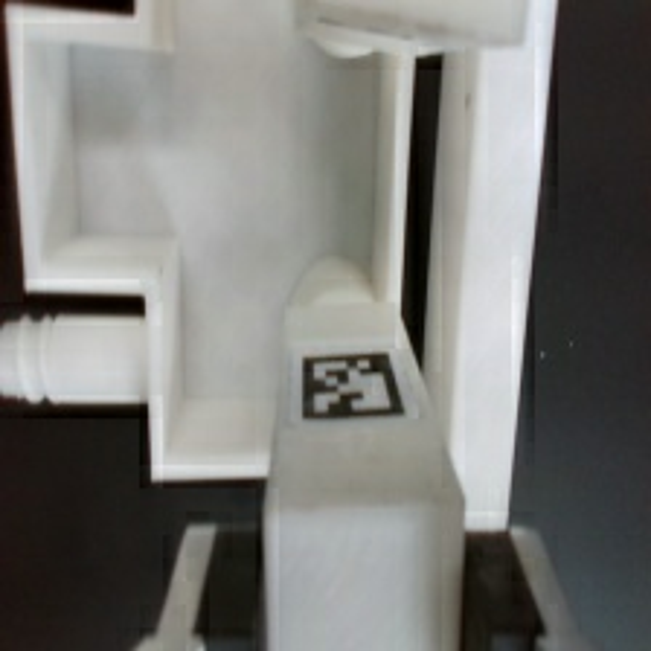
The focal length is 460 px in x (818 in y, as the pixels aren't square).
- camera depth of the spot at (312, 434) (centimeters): 8
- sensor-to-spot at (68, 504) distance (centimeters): 16
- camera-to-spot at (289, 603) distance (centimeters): 7
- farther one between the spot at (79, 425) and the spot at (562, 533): spot at (562, 533)
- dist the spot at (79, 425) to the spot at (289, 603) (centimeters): 12
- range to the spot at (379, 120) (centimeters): 15
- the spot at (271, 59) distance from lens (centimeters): 14
